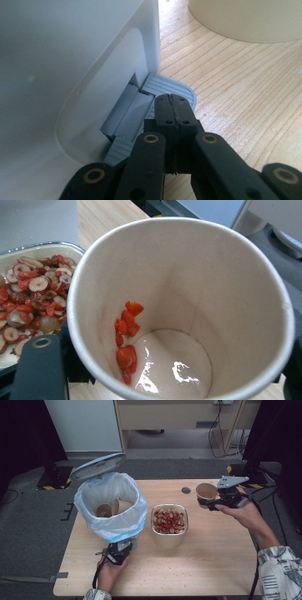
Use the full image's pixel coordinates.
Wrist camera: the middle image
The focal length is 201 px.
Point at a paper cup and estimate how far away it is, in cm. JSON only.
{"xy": [180, 308], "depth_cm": 16.2}
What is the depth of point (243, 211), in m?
1.368
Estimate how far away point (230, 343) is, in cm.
11.6
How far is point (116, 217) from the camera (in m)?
0.535
